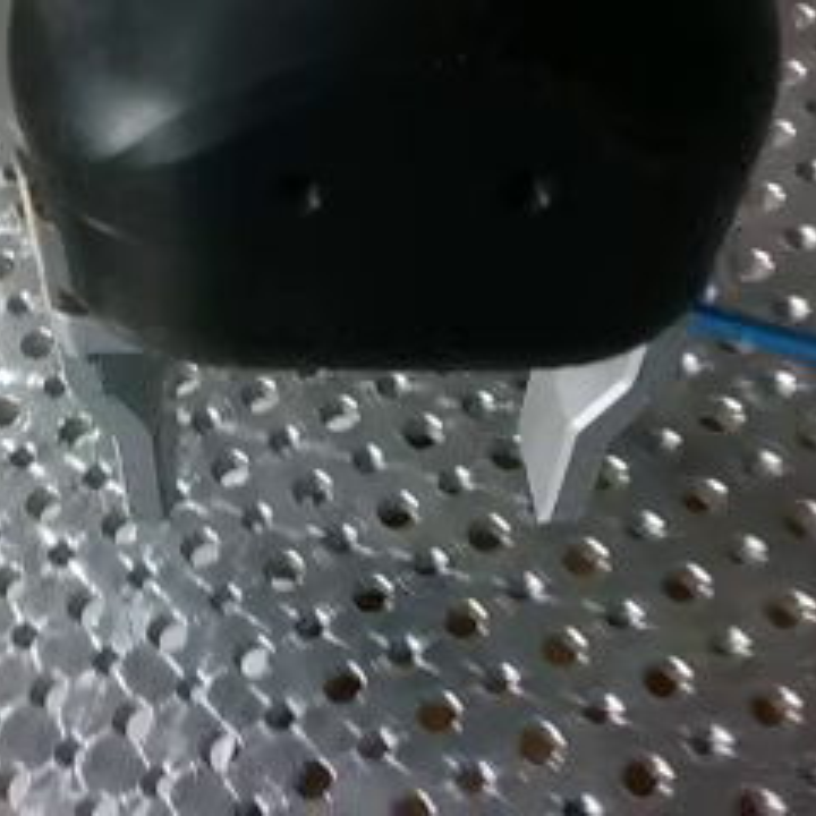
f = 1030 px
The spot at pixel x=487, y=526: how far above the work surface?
0 millimeters
